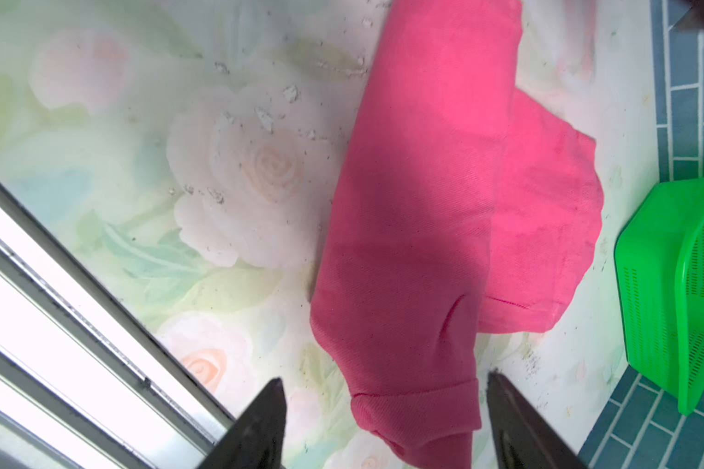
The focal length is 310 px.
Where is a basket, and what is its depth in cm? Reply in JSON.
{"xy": [677, 248], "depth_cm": 44.1}
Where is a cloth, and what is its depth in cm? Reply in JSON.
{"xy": [410, 252], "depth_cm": 20.5}
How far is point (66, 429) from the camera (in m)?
0.17
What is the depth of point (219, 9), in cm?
18.2
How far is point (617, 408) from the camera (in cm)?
65.0
